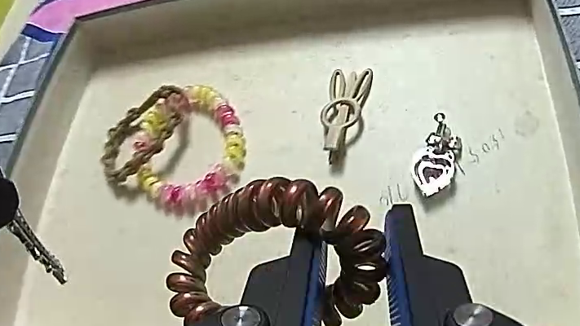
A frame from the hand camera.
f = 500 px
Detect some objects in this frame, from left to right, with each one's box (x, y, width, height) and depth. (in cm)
1. brown braided bracelet: [101, 85, 86, 102], 26.6 cm
2. colorful beaded bracelet: [134, 86, 112, 125], 26.0 cm
3. silver heart pendant: [412, 147, 44, 50], 21.4 cm

